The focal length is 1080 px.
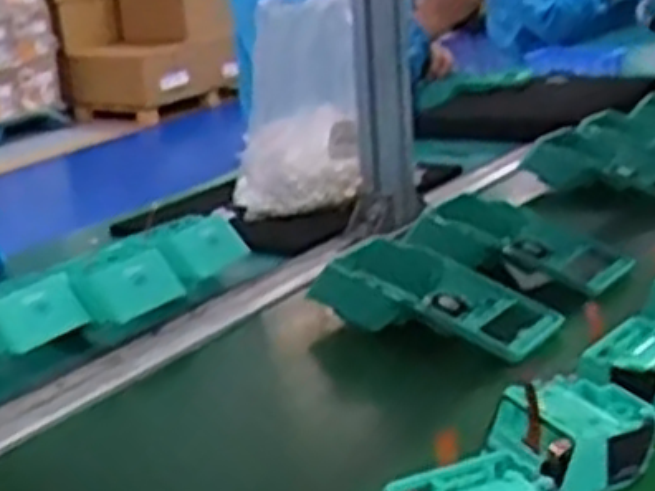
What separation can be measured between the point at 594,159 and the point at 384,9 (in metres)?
0.314

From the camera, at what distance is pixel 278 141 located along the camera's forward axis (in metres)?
1.166

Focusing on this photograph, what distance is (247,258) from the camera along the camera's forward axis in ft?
3.201

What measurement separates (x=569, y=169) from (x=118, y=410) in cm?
63.0

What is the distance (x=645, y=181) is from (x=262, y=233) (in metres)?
0.407

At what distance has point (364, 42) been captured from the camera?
3.620 feet

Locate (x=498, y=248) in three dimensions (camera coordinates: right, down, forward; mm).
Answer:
(145, 3, 931)

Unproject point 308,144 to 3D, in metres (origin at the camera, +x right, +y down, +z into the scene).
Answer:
(-0.021, -0.108, 1.158)

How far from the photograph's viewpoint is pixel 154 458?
0.804 metres

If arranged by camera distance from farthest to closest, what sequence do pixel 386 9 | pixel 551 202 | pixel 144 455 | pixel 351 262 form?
pixel 551 202 → pixel 386 9 → pixel 351 262 → pixel 144 455

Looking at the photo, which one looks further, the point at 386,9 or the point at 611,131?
the point at 611,131

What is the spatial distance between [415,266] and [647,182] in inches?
14.43

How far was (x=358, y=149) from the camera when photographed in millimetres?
1147

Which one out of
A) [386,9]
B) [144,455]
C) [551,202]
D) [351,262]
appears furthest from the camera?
[551,202]

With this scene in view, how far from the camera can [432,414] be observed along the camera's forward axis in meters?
0.837

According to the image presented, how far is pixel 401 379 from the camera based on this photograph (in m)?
0.845

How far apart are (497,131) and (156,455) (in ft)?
3.484

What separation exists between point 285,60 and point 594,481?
655 millimetres

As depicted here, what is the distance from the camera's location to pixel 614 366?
667 mm

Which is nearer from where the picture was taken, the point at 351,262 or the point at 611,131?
the point at 351,262

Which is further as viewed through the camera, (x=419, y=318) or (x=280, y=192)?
(x=280, y=192)

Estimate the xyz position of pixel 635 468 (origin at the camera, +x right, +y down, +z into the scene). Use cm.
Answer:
(16.8, 12.2, 60.1)

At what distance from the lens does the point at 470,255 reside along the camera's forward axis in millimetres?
934
